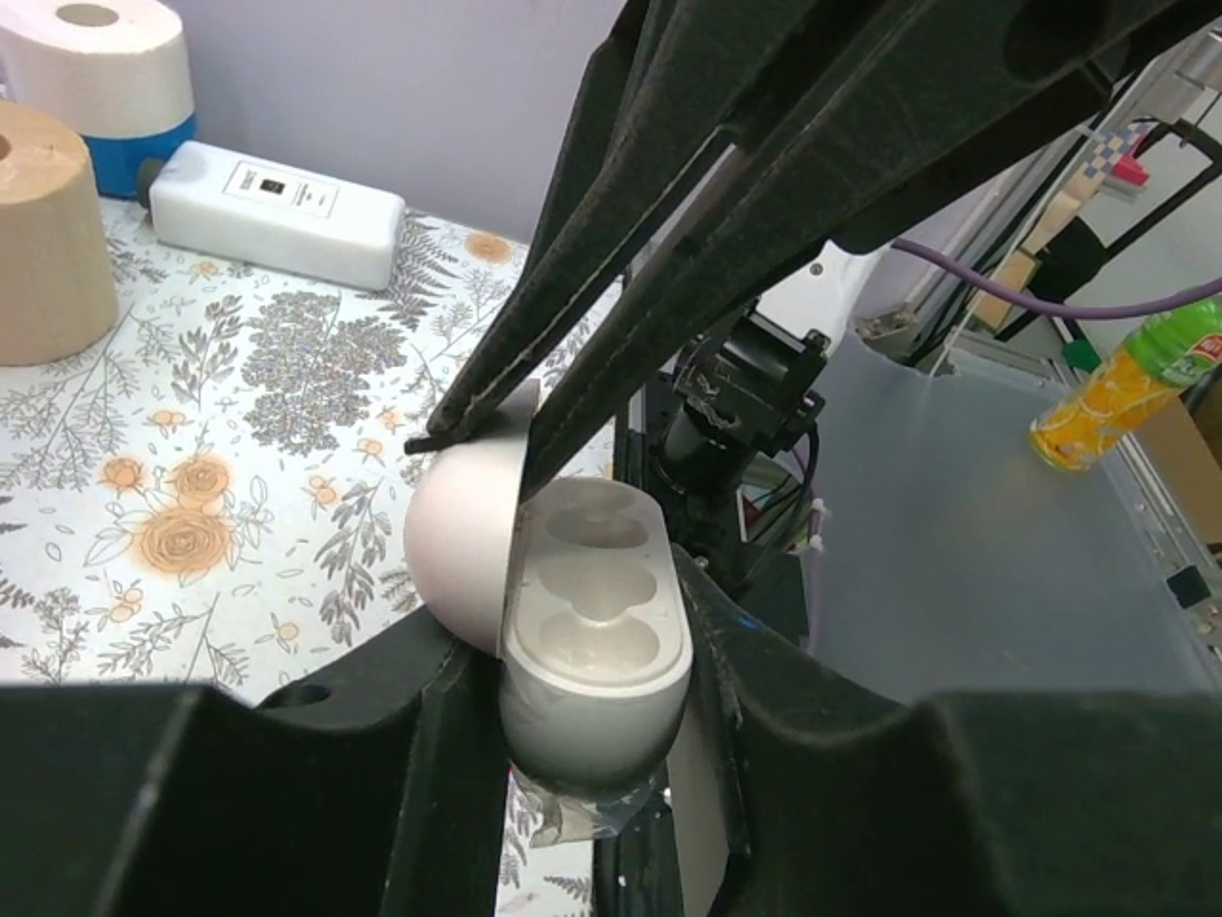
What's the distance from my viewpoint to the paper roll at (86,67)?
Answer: 47.6 cm
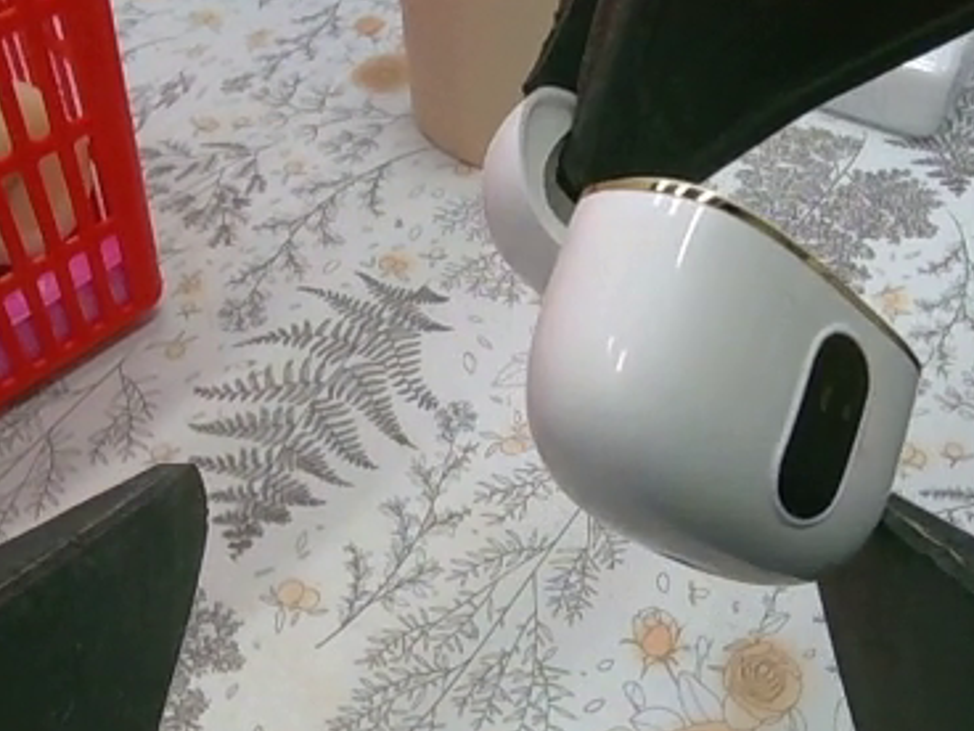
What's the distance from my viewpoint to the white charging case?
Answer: 9.3 cm
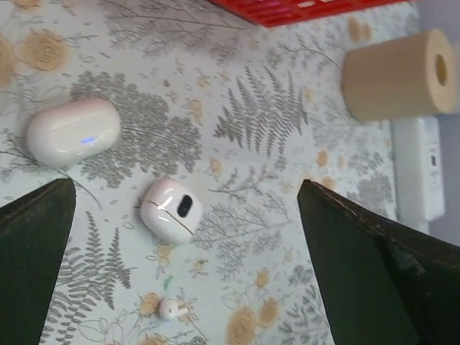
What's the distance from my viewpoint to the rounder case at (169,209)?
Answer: 30.3 cm
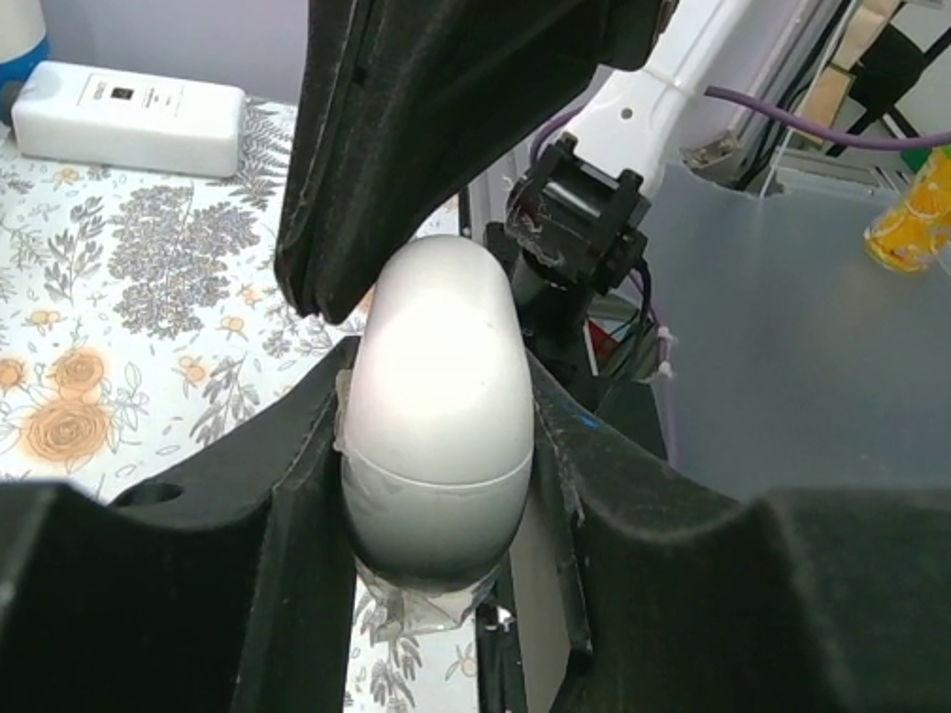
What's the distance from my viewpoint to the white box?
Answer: 56.0 cm
